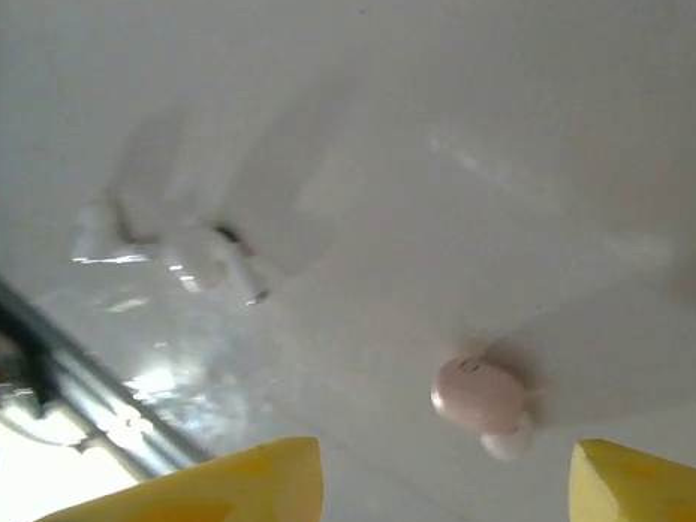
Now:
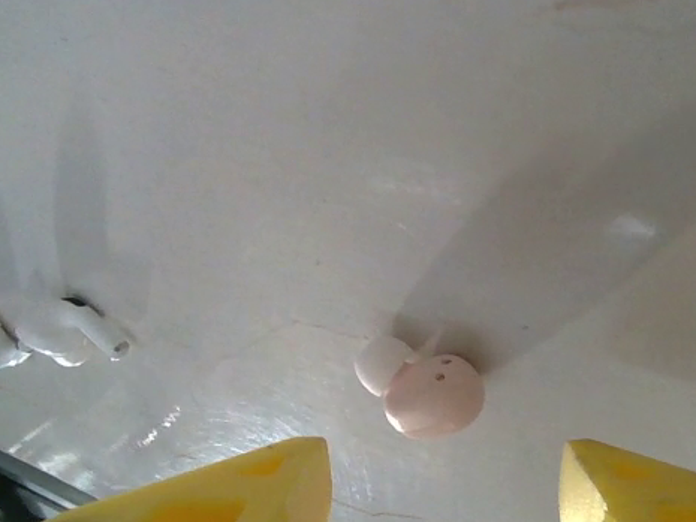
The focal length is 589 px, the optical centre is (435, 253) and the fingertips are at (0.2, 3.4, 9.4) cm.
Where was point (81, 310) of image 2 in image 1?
[232, 247]
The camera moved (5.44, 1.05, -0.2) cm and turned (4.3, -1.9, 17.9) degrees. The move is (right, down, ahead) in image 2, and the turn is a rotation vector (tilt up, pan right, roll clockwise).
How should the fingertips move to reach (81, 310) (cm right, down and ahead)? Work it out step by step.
Match in image 1: (232, 247)
Lens distortion: small
With the camera's turn undone = (232, 247) rotated by (-4.3, 1.9, -17.9) degrees = (267, 350)
Parallax in x = 267 - 81 = 186 px
Pixels from centre = 267 - 435 = -168 px
Depth = (focal length · move right - pixels from centre · move ahead) / parallax = (589 · 5.44 - (-168) · (-0.2)) / 186 = (3204.16 - 33.6) / 186 = 3170.56 / 186 = 17.0 cm
Right of the camera = (x - centre x) · depth / focal length = (81 - 435) · 17.0 / 589 = -10.2 cm
Down from the camera = (y - centre y) · depth / focal length = (310 - 253) · 17.0 / 589 = 1.6 cm
From the fingertips = (right, down, depth) - fingertips = (-10.2, 1.6, 17.0) - (0.2, 3.4, 9.4) = (-10.4, -1.8, 7.6) cm
Between the fingers? no
